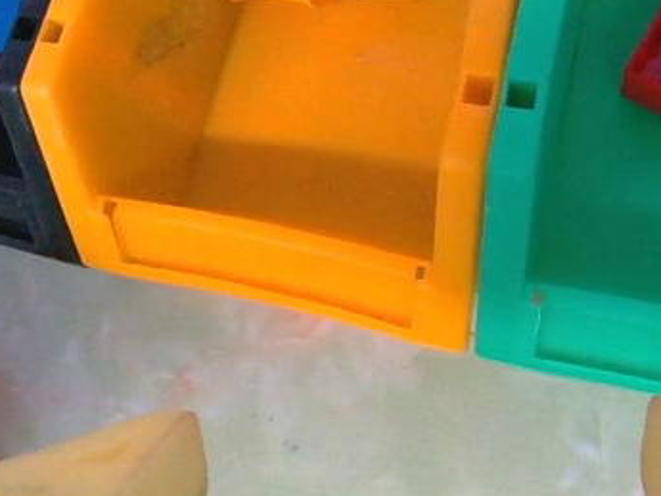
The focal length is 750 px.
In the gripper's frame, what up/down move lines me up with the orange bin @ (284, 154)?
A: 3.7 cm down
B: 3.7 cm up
A
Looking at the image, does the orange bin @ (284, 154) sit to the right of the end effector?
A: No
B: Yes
A
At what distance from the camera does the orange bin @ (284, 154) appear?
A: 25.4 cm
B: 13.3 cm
A
